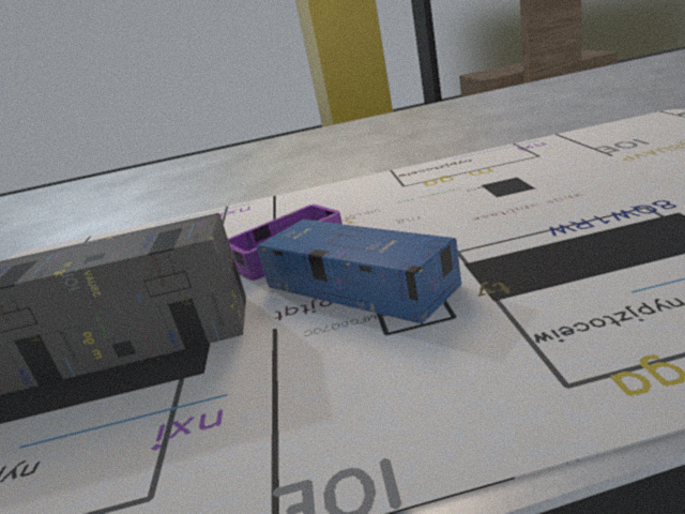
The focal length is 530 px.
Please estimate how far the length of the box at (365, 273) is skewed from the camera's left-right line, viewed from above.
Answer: 40 deg.
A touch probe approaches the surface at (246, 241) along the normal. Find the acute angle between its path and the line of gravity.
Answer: 90 deg.
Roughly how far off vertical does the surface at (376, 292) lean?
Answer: 0 deg.
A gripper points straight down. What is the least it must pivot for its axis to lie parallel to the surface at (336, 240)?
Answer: 90 deg.
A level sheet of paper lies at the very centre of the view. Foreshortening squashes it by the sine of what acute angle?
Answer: 24 deg.
